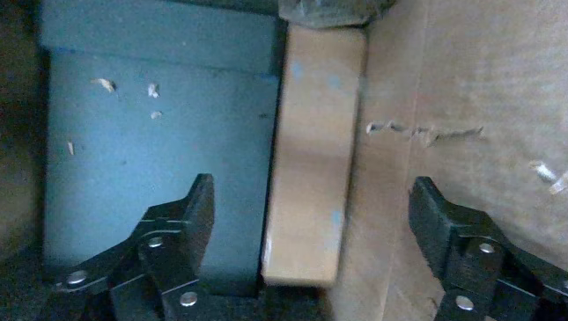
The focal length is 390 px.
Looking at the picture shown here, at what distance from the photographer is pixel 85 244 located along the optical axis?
322 millimetres

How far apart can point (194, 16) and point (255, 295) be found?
23.9cm

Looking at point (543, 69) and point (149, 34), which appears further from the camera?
point (149, 34)

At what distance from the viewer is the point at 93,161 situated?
12.31 inches

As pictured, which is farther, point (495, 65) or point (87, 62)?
point (87, 62)

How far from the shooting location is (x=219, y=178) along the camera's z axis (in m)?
0.322

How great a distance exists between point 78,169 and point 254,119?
0.487ft

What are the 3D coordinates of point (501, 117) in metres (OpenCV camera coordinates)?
(0.083, -0.016, 0.144)

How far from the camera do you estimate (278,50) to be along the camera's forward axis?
0.987 feet

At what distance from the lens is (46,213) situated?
0.317 meters

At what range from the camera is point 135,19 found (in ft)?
0.949

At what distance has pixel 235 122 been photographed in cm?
31.5

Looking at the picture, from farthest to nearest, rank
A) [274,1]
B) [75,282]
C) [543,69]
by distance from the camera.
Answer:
1. [274,1]
2. [543,69]
3. [75,282]

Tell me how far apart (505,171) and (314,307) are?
0.772 ft

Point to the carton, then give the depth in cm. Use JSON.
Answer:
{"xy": [158, 147], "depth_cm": 31.4}

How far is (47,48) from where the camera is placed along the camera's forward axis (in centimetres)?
29.3

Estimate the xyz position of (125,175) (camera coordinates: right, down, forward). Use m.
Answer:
(-0.130, 0.013, 0.316)

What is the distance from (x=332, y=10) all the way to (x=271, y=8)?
0.047 m
